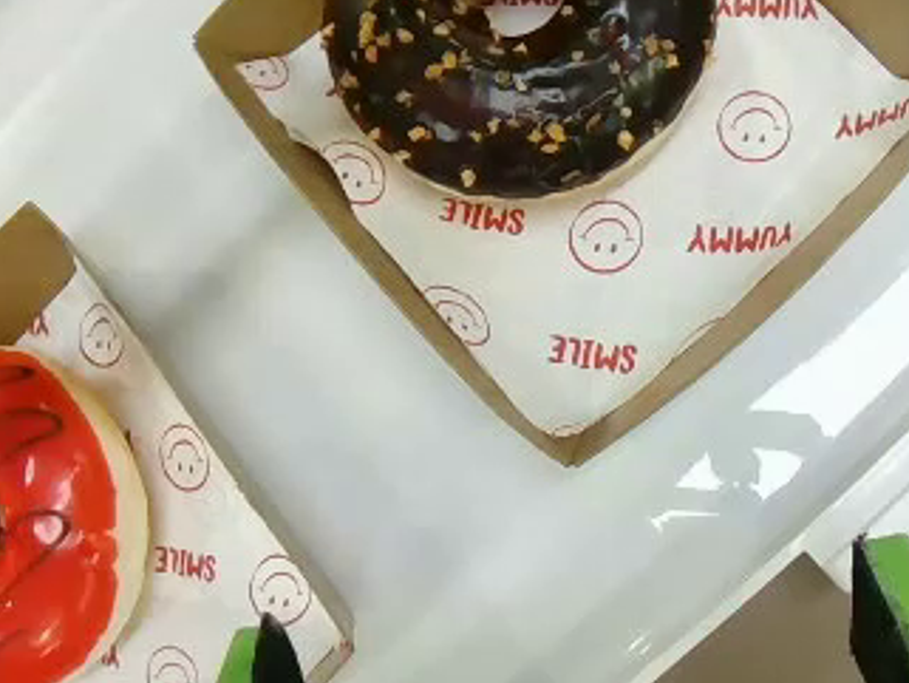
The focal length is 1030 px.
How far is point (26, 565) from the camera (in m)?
0.232
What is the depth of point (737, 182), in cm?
23.3
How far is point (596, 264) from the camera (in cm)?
23.7
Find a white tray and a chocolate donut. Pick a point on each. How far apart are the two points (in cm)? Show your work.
White tray: pixel (522, 593), depth ≈ 23.4 cm
Chocolate donut: pixel (530, 114), depth ≈ 21.5 cm
Offset in the image plane ≈ 10.9 cm
Depth offset = 23.4 − 21.5 = 1.9 cm
Total distance = √(offset in the image plane² + depth offset²) = √(10.9² + 1.9²) = 11.1 cm
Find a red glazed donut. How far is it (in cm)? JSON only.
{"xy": [1, 497], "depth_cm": 23.6}
